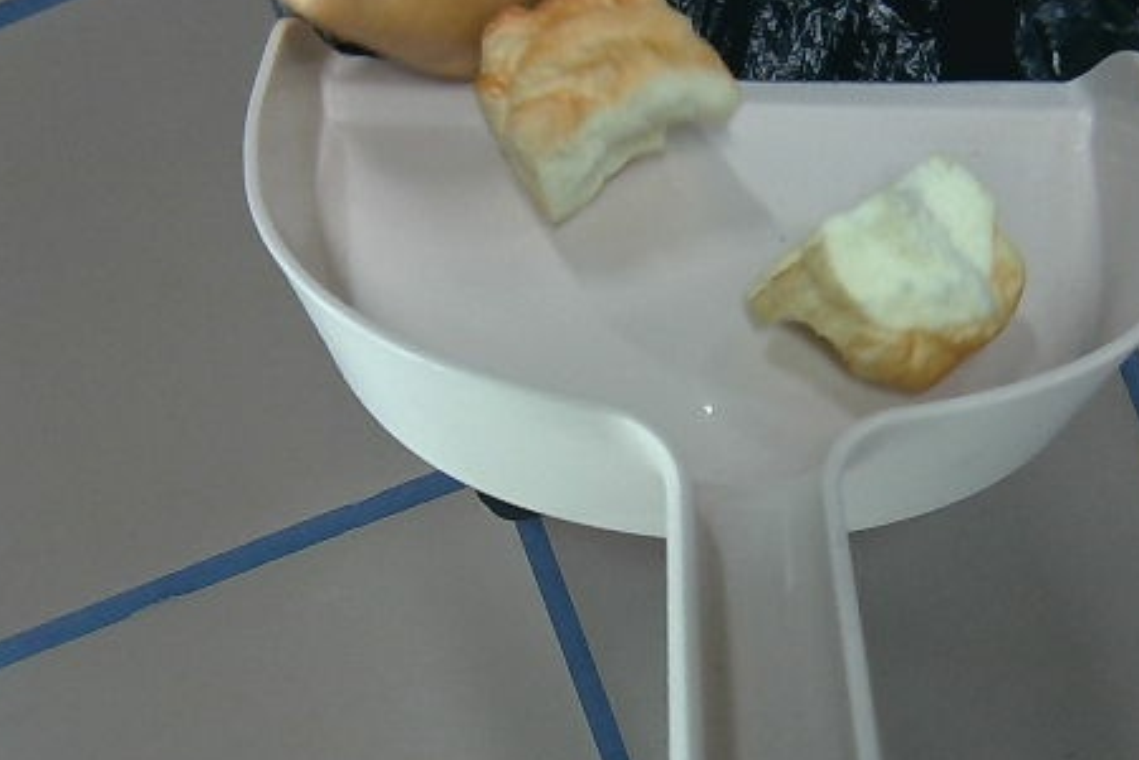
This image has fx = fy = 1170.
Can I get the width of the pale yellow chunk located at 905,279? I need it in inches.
Around 2 in.
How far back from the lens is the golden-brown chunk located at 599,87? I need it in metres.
Around 0.27 m.
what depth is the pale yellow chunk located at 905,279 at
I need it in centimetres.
Around 26 cm.
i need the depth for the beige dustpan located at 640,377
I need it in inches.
Around 10 in.
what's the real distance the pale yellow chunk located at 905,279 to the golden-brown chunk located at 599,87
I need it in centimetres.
Around 8 cm.
